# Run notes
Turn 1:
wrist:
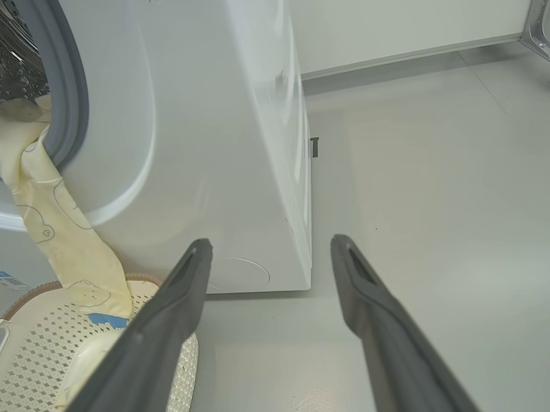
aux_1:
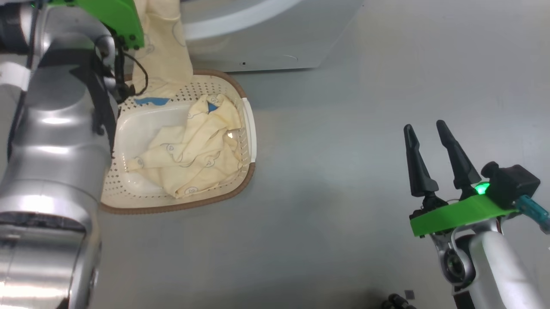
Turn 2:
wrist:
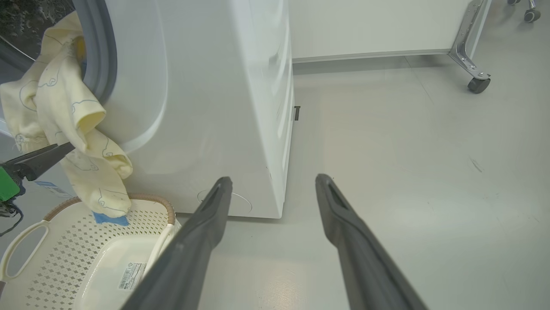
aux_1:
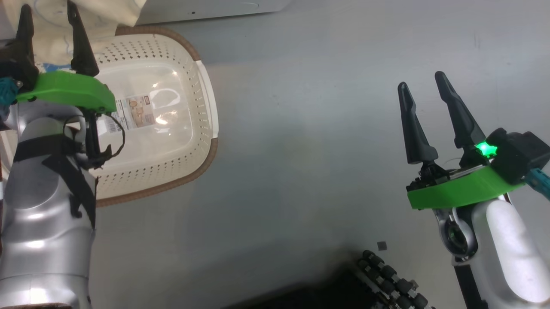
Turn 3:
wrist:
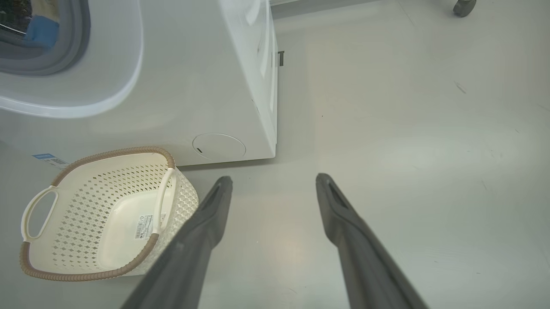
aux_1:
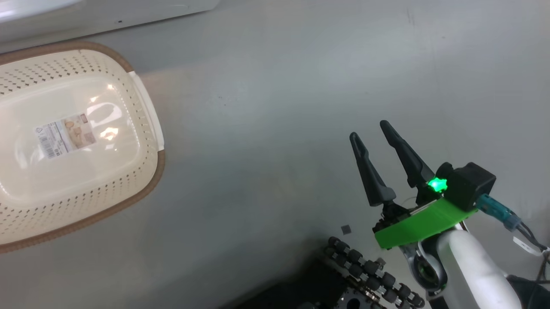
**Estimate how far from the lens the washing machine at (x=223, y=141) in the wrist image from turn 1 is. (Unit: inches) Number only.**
10.4

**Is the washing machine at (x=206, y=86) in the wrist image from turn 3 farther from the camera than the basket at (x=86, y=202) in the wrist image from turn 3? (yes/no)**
No

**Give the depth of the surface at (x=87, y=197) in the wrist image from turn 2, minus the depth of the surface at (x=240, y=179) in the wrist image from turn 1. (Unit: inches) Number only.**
3.1

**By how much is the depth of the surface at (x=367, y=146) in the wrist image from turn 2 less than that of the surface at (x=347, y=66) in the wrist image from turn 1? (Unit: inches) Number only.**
8.3

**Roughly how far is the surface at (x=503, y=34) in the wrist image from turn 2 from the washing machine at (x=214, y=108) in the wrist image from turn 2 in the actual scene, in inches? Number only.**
54.8

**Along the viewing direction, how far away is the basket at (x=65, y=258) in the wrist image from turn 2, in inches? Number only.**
16.2

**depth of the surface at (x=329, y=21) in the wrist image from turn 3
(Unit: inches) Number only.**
29.8

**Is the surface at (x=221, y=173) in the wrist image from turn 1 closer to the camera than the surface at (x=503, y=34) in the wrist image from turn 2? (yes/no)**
Yes

